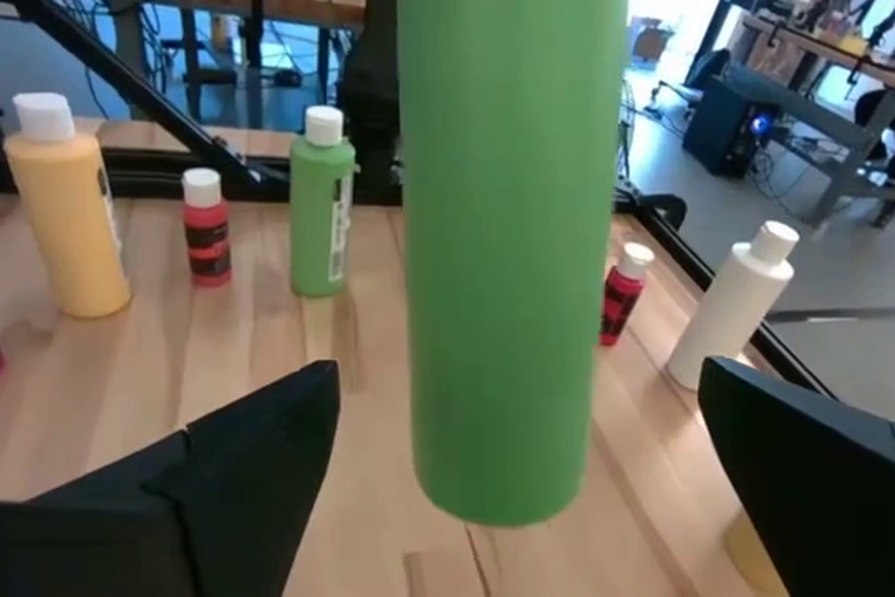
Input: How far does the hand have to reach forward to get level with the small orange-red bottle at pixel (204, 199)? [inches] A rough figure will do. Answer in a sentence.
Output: Only counting the approach direction, the small orange-red bottle at pixel (204, 199) is forward of the fingertip plane by 13 inches.
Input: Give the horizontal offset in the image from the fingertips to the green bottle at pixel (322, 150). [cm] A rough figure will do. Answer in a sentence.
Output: Measured sideways from the fingers, the position of the green bottle at pixel (322, 150) is 13 centimetres to the left.
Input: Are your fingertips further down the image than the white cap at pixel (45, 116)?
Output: Yes.
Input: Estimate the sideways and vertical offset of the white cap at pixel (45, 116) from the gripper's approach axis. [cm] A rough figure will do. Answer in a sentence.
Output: The in-plane displacement from the gripper axis to the white cap at pixel (45, 116) amounts to 28 centimetres to the left and 4 centimetres up.
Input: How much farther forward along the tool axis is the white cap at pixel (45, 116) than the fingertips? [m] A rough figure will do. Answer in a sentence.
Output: The axial distance from the jaws to the white cap at pixel (45, 116) is 0.25 metres.
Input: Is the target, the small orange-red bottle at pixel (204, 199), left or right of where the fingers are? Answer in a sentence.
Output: To center on the small orange-red bottle at pixel (204, 199), the arm must translate left.
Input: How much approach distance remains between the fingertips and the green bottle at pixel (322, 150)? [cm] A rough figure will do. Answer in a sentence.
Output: In the pointing direction, the distance still to close between the jaws and the green bottle at pixel (322, 150) is 33 centimetres.
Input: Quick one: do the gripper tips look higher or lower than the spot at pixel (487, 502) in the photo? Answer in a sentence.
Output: The gripper tips are higher in the photo.
